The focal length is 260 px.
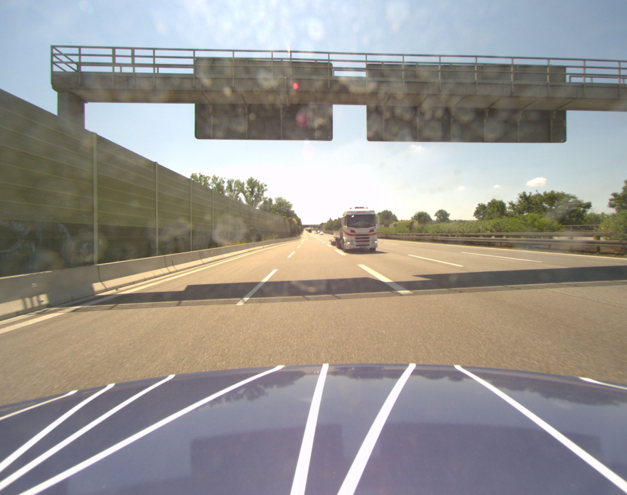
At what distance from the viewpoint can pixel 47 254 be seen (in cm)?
863

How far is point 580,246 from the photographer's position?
12.8 meters

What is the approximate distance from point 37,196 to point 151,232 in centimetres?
563

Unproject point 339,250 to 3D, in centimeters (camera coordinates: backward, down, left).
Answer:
(-2413, 22, -260)

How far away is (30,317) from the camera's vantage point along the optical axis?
6186mm

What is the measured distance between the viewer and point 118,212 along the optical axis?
1158 centimetres

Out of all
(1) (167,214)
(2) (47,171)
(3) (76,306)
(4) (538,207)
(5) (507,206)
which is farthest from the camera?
(5) (507,206)

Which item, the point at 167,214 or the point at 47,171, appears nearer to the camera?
the point at 47,171

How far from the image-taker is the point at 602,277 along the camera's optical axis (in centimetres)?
754

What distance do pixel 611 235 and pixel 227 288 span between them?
57.0 ft

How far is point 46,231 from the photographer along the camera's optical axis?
8566 millimetres

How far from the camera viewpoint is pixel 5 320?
5.73 metres

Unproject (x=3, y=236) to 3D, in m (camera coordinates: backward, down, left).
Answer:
(-7.45, -0.32, 8.42)

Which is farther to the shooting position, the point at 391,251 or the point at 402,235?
the point at 402,235

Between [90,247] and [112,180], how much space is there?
2.93 metres

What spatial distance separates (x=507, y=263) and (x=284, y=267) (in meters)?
10.6

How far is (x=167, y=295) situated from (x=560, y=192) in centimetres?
5267

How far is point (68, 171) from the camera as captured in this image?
923cm

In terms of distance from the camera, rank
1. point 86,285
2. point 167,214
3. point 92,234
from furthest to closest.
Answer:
point 167,214 > point 92,234 > point 86,285

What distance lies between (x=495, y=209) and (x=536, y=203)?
30.8 ft

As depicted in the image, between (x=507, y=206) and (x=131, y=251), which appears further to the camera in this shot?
(x=507, y=206)

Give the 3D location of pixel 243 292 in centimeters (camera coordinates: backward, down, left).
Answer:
(-789, 133, 206)

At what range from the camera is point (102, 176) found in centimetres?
1068
